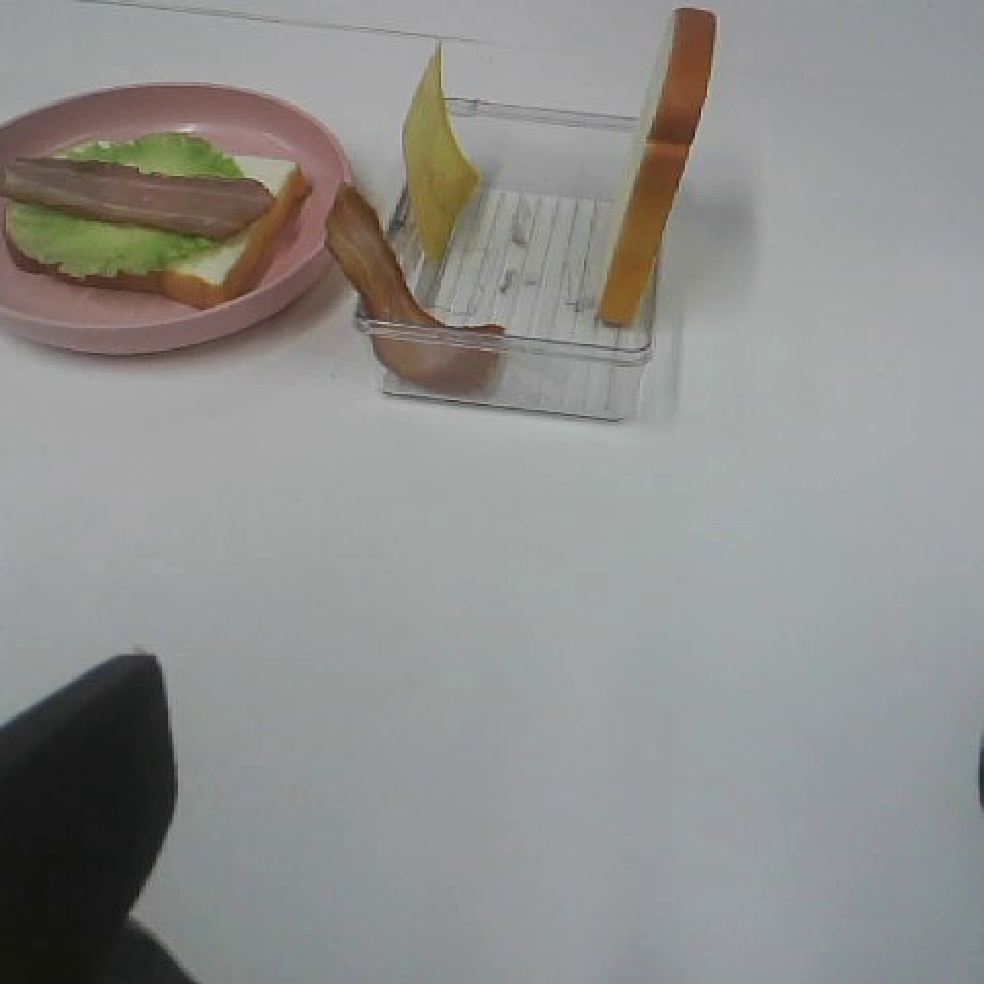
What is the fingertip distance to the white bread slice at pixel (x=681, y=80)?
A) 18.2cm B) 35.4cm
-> B)
